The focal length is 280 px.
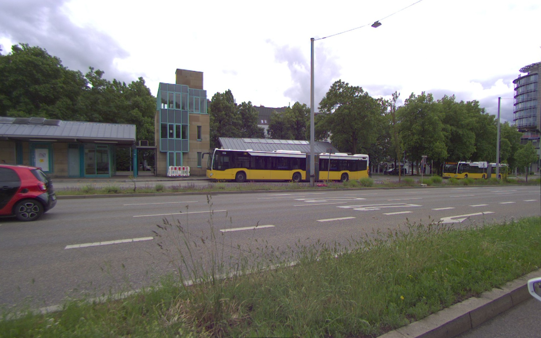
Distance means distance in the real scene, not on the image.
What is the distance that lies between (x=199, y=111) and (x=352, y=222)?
27135 mm

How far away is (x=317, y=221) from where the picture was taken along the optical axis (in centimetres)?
768

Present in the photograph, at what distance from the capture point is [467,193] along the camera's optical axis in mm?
18170

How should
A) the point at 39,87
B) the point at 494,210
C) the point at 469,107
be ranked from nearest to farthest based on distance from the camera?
the point at 494,210 < the point at 39,87 < the point at 469,107

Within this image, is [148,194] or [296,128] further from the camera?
[296,128]

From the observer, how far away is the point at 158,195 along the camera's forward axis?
544 inches

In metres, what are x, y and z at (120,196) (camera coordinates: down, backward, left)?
(1.16, -13.30, 7.30)

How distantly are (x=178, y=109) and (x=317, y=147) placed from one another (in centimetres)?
1845

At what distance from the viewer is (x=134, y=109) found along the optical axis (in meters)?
41.9

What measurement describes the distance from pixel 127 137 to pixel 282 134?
3807 cm

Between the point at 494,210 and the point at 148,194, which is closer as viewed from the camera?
the point at 494,210

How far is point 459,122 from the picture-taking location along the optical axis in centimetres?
5351

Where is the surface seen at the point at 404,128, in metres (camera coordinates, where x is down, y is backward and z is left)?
(-7.83, -52.64, -25.05)

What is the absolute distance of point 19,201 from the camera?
751 centimetres

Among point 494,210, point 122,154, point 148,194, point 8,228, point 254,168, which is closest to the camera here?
point 8,228

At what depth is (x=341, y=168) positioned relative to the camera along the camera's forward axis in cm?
3039

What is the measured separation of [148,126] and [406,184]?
3669cm

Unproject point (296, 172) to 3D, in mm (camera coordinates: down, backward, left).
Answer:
(175, -27972, -2418)

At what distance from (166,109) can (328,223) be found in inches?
930

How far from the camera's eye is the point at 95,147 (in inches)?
935

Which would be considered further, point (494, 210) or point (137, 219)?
point (494, 210)

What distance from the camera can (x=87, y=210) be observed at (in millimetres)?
9114

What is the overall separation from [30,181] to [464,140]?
6060cm
